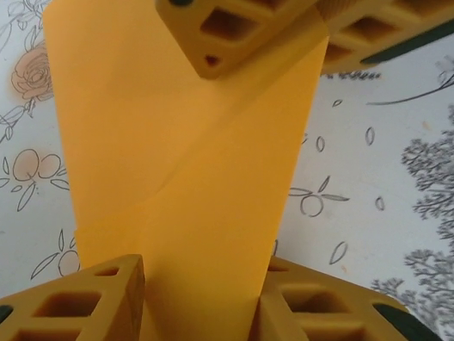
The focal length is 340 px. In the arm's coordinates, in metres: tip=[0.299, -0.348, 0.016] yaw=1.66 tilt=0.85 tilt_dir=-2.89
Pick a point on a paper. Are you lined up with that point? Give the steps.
Paper: pixel (170, 135)
Spot straight below the gripper: (190, 269)
Gap right in the image ≈ -0.005 m
Gap up in the image ≈ 0.039 m
Image right, in the arm's axes = (cos(yaw), sin(yaw)) = (cos(1.66), sin(1.66)) = (-0.089, 0.996)
Image up, in the arm's axes = (-sin(yaw), cos(yaw)) = (-0.996, -0.089)
Move = gap right × image right + gap up × image up = -0.005 × (-0.089, 0.996) + 0.039 × (-0.996, -0.089) = (-0.038, -0.008) m
Goal = tip + move = (0.299, -0.348) + (-0.038, -0.008) = (0.261, -0.356) m
Distance to move = √((-0.038)² + (-0.008)²) = 0.039 m
Lined up (within 0.02 m)? 0.039 ≥ 0.02, so no
